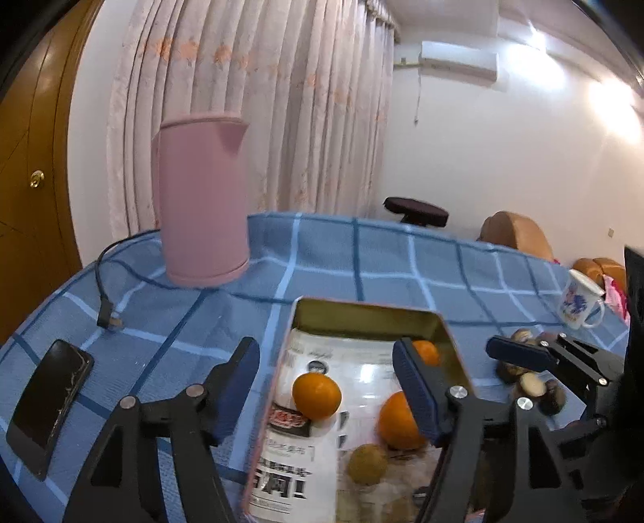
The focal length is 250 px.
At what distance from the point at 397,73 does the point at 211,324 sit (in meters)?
2.935

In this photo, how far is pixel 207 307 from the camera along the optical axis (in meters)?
0.269

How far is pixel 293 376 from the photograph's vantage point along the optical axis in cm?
19.8

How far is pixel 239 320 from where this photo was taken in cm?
25.5

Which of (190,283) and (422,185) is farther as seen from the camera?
(422,185)

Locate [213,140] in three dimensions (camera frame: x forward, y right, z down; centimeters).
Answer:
(23.4, -12.9, -15.9)

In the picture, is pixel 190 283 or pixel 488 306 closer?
pixel 190 283

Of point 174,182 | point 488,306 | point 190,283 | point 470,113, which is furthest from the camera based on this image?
point 470,113

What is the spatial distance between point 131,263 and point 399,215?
250.6cm

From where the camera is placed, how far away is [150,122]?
1.800ft

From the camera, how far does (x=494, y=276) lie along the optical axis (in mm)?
415

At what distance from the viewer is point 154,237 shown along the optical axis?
1.258ft

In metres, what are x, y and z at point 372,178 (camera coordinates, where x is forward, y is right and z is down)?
(2.282, 0.472, -0.974)

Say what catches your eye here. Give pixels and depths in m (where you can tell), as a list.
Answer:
- pink kettle (201,201): 0.265 m
- yellow-green fruit (367,463): 0.119 m
- cracked phone (48,402)
- gold tin tray (362,308): 0.239 m
- white mug (580,302)

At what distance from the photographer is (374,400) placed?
0.621 ft

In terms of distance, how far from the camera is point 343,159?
1811mm

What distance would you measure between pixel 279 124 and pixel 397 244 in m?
1.074

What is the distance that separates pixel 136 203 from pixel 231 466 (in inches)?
34.60
